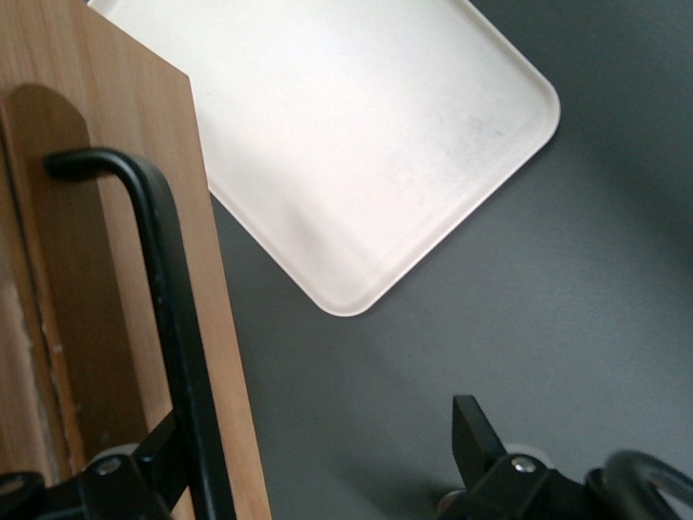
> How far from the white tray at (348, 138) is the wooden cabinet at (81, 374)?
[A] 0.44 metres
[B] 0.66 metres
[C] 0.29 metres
[C] 0.29 metres
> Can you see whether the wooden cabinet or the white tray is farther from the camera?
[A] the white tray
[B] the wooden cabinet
[A] the white tray
